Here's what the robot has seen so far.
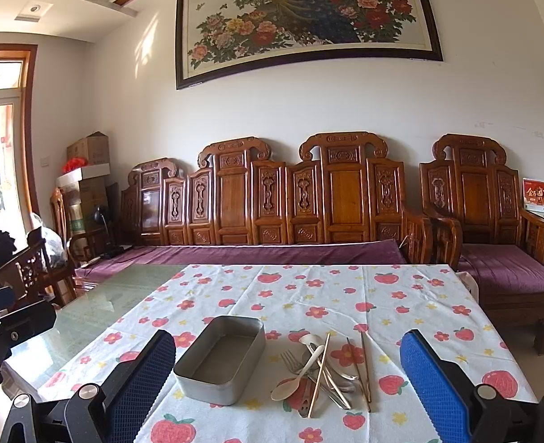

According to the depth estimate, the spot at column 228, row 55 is 1.65 meters from the camera.
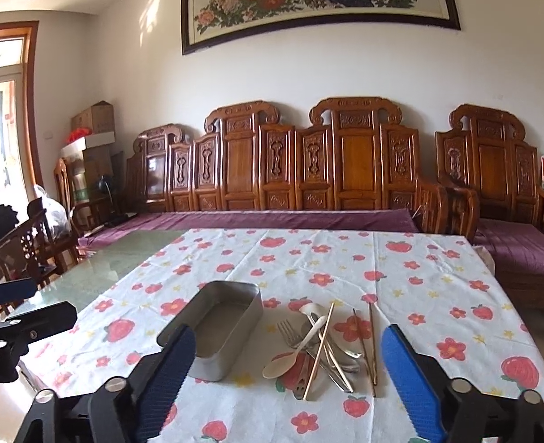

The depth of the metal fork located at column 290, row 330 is 0.46 meters.
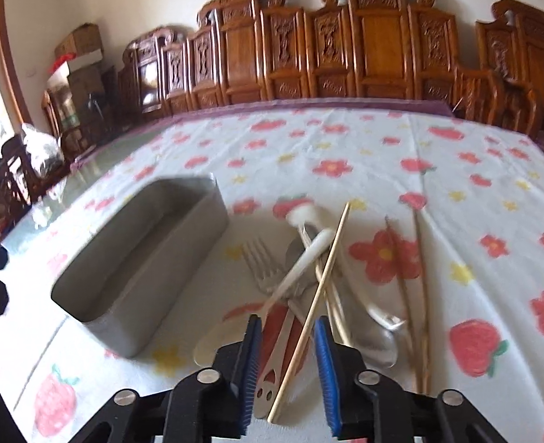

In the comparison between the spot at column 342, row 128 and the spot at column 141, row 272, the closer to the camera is the spot at column 141, row 272.
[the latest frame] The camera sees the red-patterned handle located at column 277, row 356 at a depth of 0.18 meters.
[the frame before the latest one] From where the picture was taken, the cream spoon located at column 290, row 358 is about 0.39 meters away.
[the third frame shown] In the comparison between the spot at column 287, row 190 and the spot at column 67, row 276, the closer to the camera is the spot at column 67, row 276.
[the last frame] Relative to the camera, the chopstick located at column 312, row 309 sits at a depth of 0.19 meters.
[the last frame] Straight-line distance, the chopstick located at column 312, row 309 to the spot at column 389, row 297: 0.07 meters.
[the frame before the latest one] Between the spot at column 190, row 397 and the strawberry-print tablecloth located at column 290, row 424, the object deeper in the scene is the spot at column 190, row 397.
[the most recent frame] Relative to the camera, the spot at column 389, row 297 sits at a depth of 0.20 meters.
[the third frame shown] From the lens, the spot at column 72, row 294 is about 0.23 meters away.
